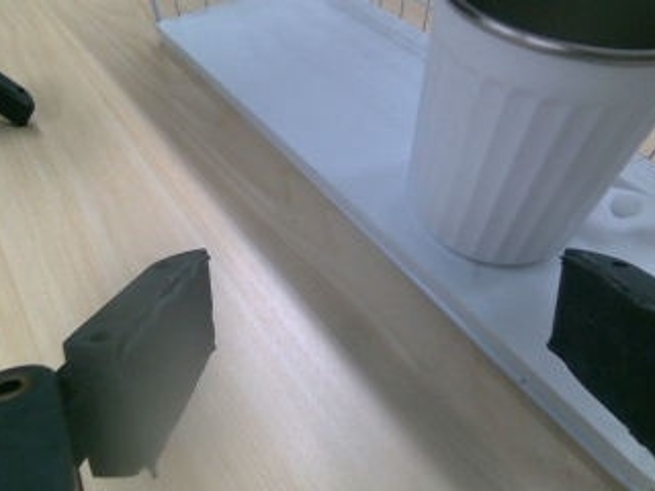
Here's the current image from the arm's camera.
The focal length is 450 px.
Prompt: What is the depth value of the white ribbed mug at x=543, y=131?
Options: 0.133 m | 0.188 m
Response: 0.133 m

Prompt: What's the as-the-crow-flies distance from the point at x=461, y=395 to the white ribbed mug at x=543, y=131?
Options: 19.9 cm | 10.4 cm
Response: 10.4 cm

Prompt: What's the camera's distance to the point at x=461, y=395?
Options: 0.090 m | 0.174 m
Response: 0.174 m

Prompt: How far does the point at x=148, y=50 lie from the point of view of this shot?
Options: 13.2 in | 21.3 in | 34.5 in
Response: 13.2 in

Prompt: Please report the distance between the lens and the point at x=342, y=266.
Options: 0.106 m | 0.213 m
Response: 0.213 m

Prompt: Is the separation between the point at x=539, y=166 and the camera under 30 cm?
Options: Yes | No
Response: Yes

